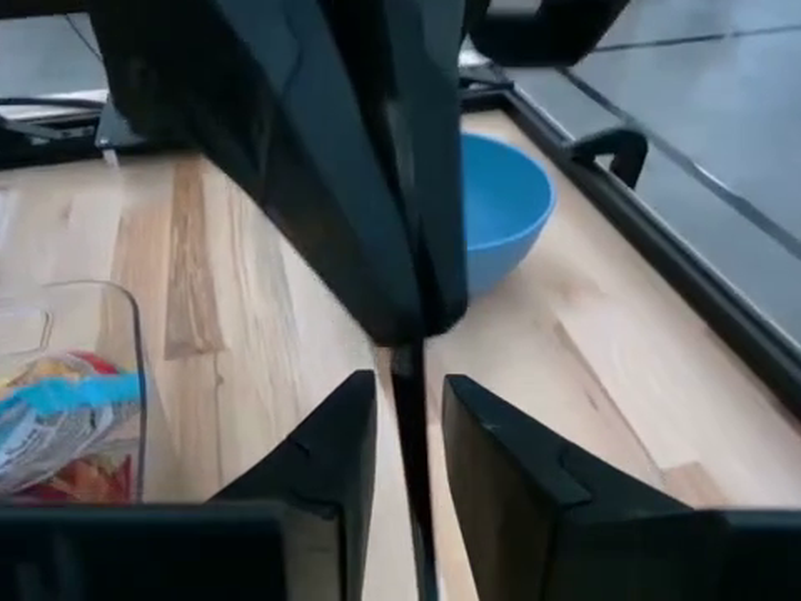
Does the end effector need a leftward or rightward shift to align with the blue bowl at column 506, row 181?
Right
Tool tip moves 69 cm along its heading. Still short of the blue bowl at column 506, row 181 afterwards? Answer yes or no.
No
